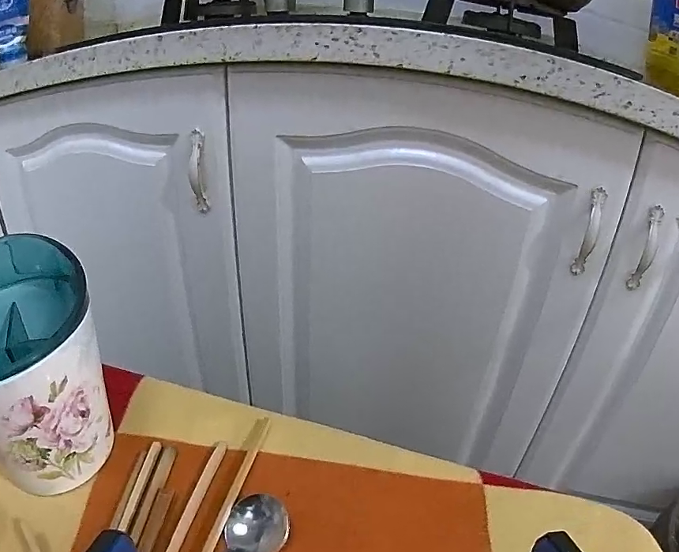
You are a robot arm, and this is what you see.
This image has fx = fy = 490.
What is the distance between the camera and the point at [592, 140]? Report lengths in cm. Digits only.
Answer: 44.2
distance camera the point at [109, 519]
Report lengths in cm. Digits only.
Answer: 25.5
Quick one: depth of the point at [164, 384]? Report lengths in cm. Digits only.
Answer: 36.5
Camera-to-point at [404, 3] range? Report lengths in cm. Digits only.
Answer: 90.6
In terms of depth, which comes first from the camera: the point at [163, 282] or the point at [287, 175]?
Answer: point at [287, 175]
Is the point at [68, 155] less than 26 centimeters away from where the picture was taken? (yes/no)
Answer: no
